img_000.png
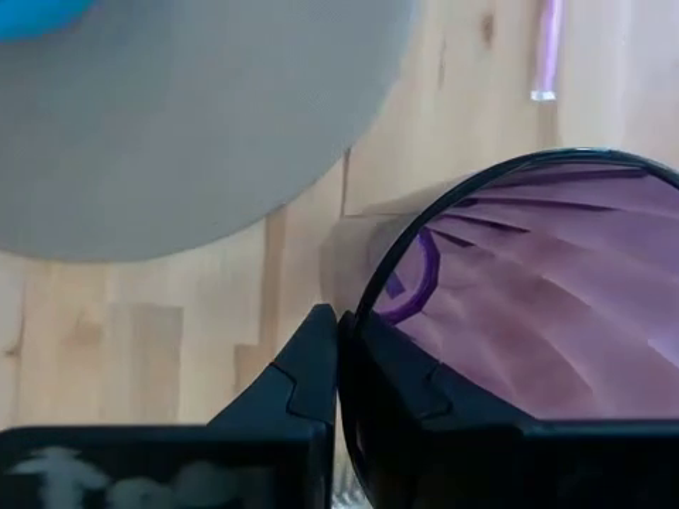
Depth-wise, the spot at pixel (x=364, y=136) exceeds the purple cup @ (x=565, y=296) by 13.2 cm.
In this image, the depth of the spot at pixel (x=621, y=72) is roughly 29.8 cm.
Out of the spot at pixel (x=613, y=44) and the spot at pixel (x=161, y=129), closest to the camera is the spot at pixel (x=161, y=129).
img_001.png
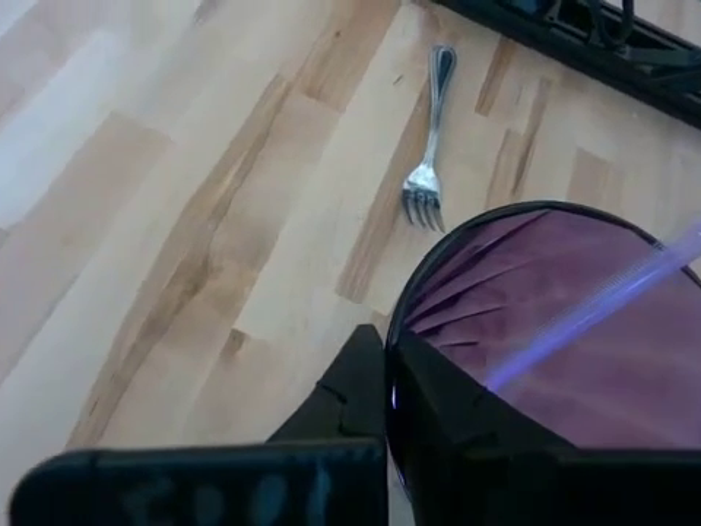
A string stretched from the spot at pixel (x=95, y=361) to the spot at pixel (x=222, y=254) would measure 8.7 cm.
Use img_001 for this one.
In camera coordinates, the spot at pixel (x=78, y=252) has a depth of 26.1 cm.
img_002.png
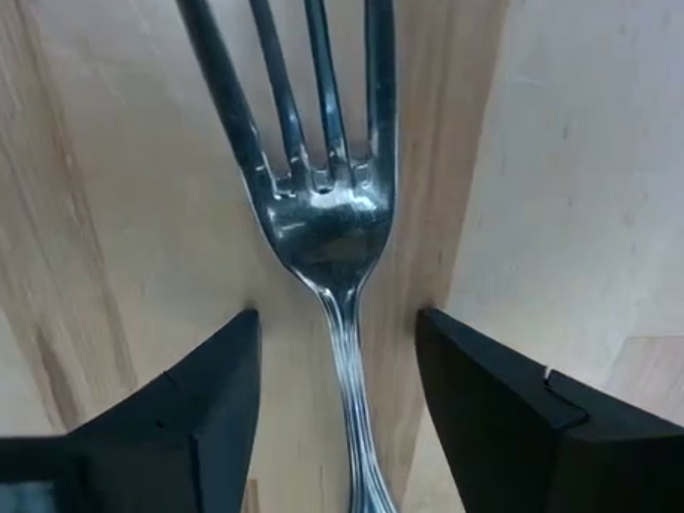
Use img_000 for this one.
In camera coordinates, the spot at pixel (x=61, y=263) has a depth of 24.6 cm.
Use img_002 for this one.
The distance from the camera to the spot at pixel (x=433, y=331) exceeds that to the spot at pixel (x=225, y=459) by 2.6 cm.
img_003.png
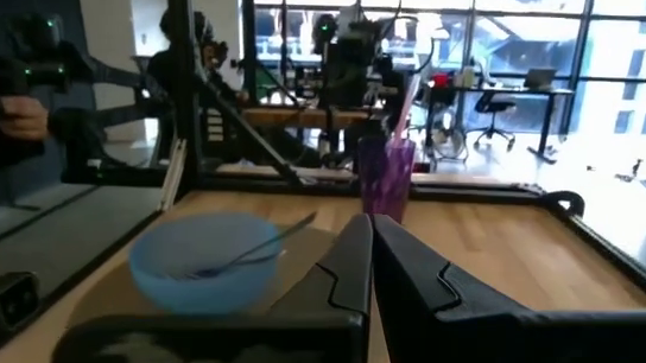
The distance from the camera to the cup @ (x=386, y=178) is 57.4 cm.
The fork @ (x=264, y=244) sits 48.1 cm from the camera.
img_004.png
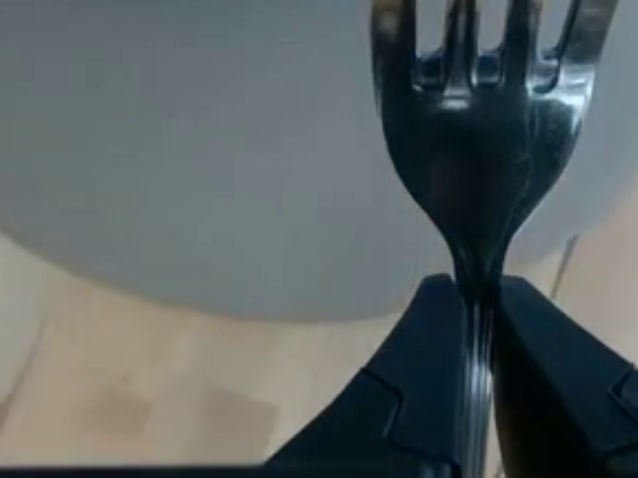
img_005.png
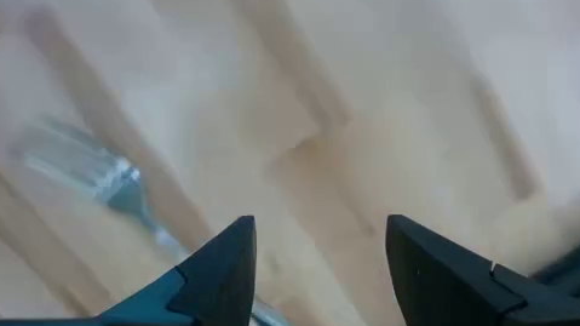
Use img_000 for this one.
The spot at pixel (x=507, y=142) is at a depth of 28.7 cm.
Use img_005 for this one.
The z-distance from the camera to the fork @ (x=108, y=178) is 21.4 cm.
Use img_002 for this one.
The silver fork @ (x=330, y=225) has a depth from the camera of 9.1 cm.
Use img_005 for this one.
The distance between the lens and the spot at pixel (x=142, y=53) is 20.3 cm.
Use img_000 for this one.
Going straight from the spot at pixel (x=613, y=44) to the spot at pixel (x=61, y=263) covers 35.8 cm.
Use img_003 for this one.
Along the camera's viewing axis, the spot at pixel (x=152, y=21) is 394.7 cm out.
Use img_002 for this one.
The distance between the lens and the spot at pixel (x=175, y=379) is 7.1 cm.
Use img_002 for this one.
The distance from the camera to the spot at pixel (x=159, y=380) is 7.0 cm.
